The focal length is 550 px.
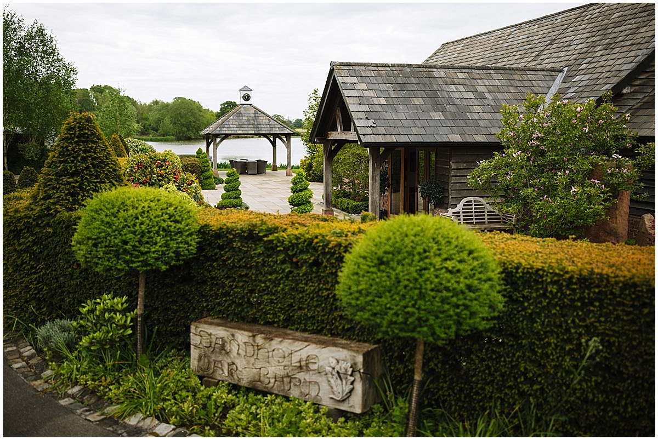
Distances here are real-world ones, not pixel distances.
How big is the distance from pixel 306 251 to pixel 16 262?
459cm

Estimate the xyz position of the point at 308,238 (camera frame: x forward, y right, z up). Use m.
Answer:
(5.41, -0.20, -0.18)

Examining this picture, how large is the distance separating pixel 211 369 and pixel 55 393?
175 cm

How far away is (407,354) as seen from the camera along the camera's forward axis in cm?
513

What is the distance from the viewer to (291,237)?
5500 mm

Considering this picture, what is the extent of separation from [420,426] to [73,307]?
4858 mm

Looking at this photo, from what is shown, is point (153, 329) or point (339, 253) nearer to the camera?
point (339, 253)

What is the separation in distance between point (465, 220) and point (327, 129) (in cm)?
512

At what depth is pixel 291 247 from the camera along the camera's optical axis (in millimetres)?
5531

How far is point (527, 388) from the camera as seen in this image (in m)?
4.61

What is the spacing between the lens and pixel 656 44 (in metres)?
8.98

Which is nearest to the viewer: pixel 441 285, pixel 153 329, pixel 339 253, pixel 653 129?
pixel 441 285

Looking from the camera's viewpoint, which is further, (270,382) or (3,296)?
(3,296)

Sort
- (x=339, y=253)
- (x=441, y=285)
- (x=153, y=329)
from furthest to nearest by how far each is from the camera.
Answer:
1. (x=153, y=329)
2. (x=339, y=253)
3. (x=441, y=285)

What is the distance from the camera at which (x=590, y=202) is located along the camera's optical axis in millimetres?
9359

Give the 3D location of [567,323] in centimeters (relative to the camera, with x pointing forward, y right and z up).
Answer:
(443, 191, -83)

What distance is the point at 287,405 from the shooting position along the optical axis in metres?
5.26

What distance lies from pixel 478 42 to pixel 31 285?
61.4ft

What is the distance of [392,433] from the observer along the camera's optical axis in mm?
4809

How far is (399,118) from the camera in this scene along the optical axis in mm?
12234

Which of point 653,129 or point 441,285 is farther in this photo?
point 653,129

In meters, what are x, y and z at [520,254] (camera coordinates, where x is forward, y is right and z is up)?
(4.79, 1.66, -0.30)

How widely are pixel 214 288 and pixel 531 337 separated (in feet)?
10.9
